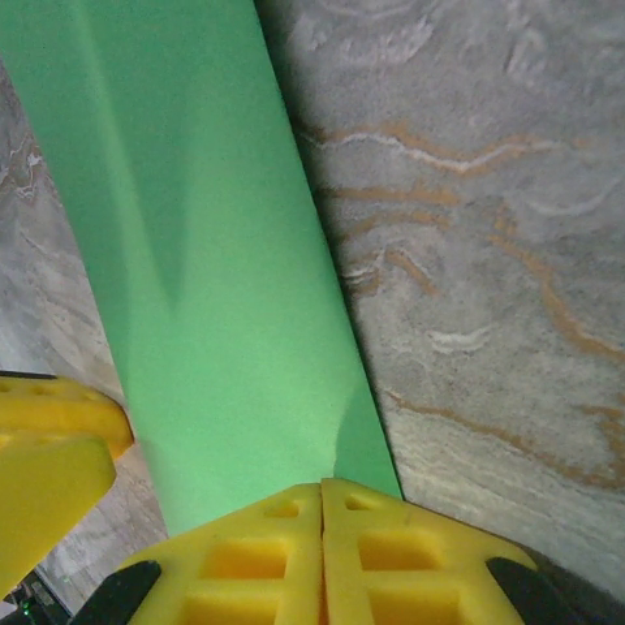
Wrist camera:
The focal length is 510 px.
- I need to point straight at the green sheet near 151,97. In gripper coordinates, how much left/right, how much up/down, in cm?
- 3.2 cm left / 6.8 cm up
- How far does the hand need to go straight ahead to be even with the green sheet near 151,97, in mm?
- about 33 mm
